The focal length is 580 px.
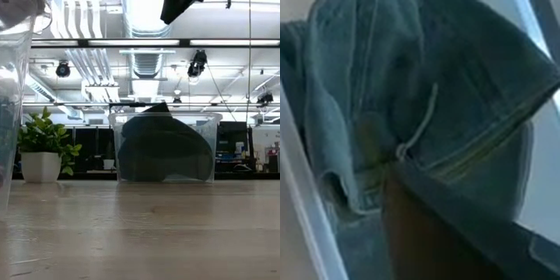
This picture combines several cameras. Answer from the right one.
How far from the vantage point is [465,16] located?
37.5 cm

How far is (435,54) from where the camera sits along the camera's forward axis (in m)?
0.383

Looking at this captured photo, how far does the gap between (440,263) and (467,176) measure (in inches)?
12.39

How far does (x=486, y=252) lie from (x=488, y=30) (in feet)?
1.017

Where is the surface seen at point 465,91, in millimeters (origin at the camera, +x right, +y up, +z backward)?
(26, 31, -381)

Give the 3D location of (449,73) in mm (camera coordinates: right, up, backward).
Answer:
(17, 43, -383)

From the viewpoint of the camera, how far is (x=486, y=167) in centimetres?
39.8

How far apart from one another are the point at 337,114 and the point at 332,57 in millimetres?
55

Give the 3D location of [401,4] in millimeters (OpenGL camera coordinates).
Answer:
(-12, 85, -366)

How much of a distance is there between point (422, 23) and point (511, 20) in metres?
0.054

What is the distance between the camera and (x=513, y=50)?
1.217 feet

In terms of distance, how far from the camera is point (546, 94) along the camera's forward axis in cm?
37.0

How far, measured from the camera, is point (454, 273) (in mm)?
82

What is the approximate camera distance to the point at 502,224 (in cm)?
8.5

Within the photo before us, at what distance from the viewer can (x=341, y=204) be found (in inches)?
12.28

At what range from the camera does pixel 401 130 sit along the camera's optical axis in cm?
39.2
